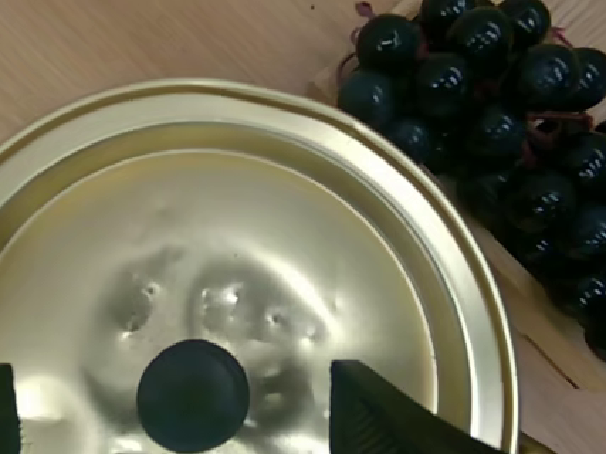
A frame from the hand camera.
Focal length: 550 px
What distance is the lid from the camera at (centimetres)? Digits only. 15.1
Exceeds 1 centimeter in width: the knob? yes
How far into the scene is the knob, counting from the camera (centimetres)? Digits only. 13.6
